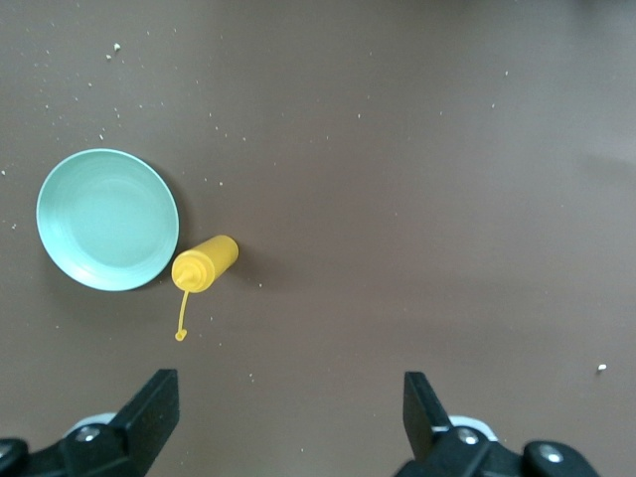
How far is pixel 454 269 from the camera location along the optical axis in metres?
0.567

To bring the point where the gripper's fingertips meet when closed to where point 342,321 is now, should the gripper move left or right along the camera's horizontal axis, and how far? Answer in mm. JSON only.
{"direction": "right", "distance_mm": 44}

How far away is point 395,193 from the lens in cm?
54.9

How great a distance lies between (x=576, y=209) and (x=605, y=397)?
1.002 feet

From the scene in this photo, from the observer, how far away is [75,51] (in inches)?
20.43

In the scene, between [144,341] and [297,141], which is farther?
[144,341]

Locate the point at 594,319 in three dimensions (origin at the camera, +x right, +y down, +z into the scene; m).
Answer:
(0.417, 0.121, 0.579)

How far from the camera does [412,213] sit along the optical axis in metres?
0.554

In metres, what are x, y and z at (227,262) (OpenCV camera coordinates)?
(-0.121, 0.029, 0.499)

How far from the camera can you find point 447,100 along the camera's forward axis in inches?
20.83

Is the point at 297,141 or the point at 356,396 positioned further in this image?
the point at 356,396

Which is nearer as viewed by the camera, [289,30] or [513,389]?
[289,30]

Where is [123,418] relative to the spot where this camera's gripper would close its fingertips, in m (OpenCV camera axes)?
(-0.048, -0.006, -0.050)

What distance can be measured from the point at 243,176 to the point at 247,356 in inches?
10.73

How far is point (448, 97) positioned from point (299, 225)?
0.893ft

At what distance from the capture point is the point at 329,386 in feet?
1.962

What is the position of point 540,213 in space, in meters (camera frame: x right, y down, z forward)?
(0.318, -0.039, 0.554)

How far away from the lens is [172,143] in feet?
1.767

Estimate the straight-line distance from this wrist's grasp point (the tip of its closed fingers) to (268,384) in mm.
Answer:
469

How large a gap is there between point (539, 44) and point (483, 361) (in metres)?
0.461

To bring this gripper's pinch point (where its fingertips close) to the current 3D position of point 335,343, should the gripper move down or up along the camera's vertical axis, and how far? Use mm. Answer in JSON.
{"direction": "down", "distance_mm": 97}

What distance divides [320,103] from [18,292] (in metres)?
0.530

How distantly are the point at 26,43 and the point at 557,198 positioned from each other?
770 millimetres

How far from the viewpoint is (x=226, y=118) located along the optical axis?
1.749ft

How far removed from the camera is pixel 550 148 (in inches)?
21.22
